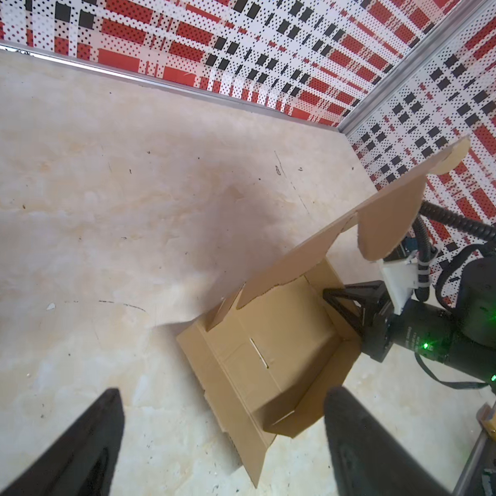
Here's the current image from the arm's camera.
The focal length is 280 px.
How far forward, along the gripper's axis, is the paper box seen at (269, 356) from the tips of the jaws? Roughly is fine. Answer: 20 cm
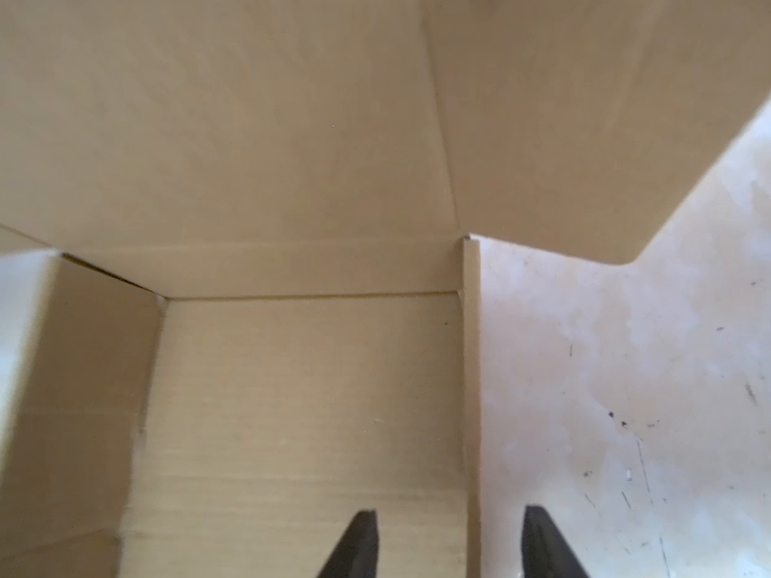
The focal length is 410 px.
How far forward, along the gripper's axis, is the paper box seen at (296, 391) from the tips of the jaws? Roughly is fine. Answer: 8 cm
